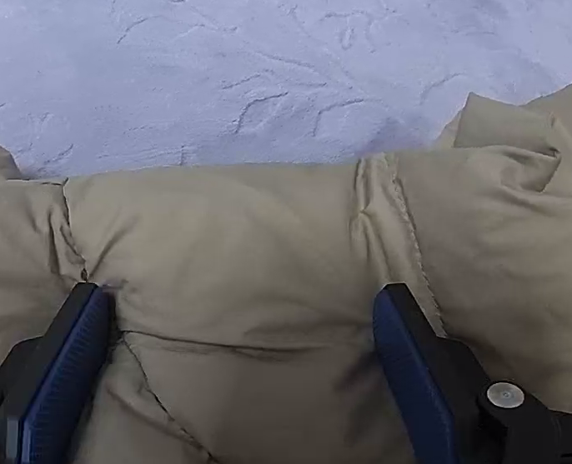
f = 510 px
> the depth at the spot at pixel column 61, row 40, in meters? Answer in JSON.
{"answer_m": 0.216}
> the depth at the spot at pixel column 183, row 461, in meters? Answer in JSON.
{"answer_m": 0.110}
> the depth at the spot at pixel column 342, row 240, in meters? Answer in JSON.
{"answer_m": 0.134}
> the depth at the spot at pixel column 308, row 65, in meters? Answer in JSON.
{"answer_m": 0.231}
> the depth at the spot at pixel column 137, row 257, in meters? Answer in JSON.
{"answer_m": 0.128}
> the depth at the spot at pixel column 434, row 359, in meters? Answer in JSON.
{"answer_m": 0.094}
